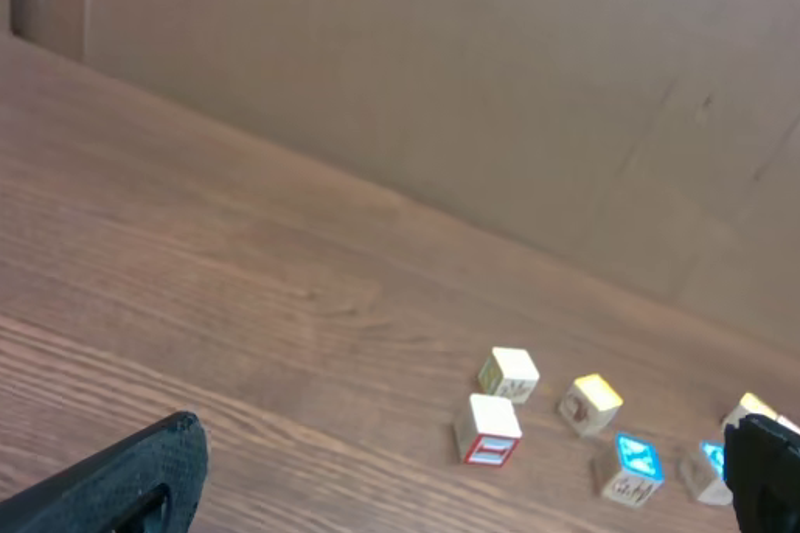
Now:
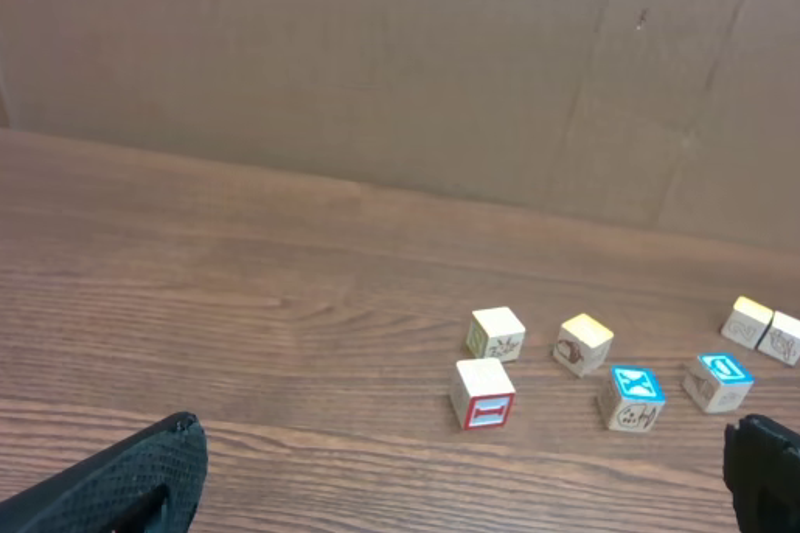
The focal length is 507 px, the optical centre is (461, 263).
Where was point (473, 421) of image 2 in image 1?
[473, 457]
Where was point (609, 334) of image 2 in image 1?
[619, 401]
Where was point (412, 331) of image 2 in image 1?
[428, 353]
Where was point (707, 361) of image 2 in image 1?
[708, 450]
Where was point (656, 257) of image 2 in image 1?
[669, 333]
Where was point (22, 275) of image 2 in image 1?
[71, 210]
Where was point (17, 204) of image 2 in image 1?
[79, 140]
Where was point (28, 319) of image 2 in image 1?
[70, 254]
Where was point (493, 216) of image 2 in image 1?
[521, 257]
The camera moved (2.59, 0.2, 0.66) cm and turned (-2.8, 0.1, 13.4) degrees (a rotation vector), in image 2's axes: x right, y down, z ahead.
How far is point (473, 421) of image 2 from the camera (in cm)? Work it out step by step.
Same point in image 1: (473, 457)
Lens distortion: small
Without the rotation = (473, 457) rotated by (2.8, -0.1, -13.4) degrees = (513, 422)
Parallax in x = 513 - 473 = 40 px
Pixels from centre = 513 - 461 = 52 px
Depth = (focal length * move right - pixels from centre * move ahead) / parallax = (507 * 2.59 - 52 * 0.66) / 40 = (1313.13 - 34.32) / 40 = 1278.81 / 40 = 32.0 cm
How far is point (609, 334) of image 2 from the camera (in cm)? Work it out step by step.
Same point in image 1: (619, 401)
Lens distortion: small
Without the rotation = (619, 401) rotated by (2.8, -0.1, -13.4) degrees = (641, 335)
Parallax in x = 641 - 609 = 32 px
Pixels from centre = 641 - 461 = 180 px
Depth = (focal length * move right - pixels from centre * move ahead) / parallax = (507 * 2.59 - 180 * 0.66) / 32 = (1313.13 - 118.8) / 32 = 1194.33 / 32 = 37.3 cm
